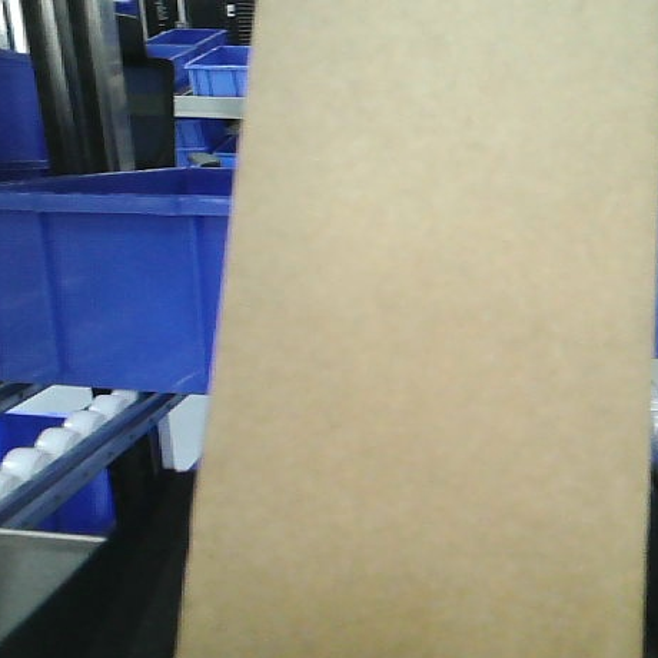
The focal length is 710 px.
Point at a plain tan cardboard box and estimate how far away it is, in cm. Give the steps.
Position in the image: (422, 497)
Opposite edges: (221, 334), (650, 352)
Span in the image = sqrt((650 - 221)^2 + (352 - 334)^2) = 429 px
Real span ≈ 4.7 cm
Distance from the camera = focal length * real span / span in the image = 710 * 4.7 / 429 = 7.8 cm
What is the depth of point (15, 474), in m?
0.49
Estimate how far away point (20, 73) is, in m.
0.92
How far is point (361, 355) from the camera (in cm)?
7.8
